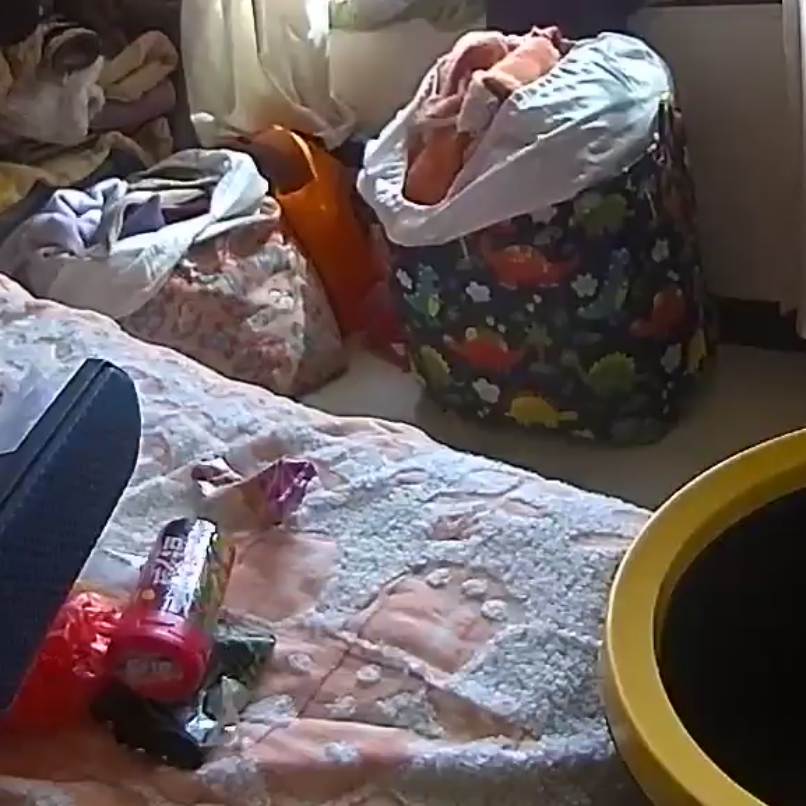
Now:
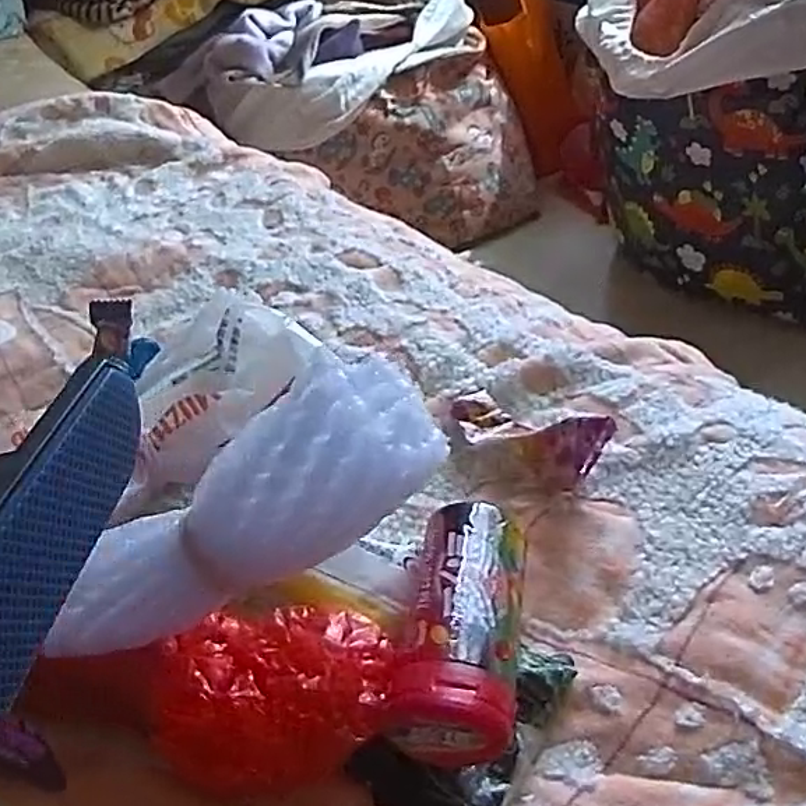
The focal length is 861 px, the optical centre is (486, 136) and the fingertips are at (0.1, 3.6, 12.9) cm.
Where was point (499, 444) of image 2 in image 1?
[227, 494]
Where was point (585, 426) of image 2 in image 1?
[287, 469]
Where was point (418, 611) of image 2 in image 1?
[139, 587]
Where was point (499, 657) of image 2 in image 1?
[192, 610]
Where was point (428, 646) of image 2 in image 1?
[139, 601]
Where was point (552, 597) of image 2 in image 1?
[264, 599]
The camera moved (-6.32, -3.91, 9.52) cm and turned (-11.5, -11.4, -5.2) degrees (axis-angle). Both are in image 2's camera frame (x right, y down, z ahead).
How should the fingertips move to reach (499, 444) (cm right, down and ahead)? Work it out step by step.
Same point in image 1: (227, 494)
Lens distortion: too large to triangulate
Depth by eye ≈ 32.9 cm
Right of the camera ≈ 0.5 cm
Down from the camera ≈ 12.4 cm
From the fingertips = (right, down, depth) - fingertips = (0.5, 12.4, 32.9) - (0.1, 3.6, 12.9) = (0.4, 8.8, 20.0) cm
Between the fingers? no
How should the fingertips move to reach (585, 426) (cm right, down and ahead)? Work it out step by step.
Same point in image 1: (287, 469)
Lens distortion: too large to triangulate
Depth by eye ≈ 30.9 cm
Right of the camera ≈ 3.7 cm
Down from the camera ≈ 10.9 cm
From the fingertips = (right, down, depth) - fingertips = (3.7, 10.9, 30.9) - (0.1, 3.6, 12.9) = (3.6, 7.3, 18.0) cm
Between the fingers? no
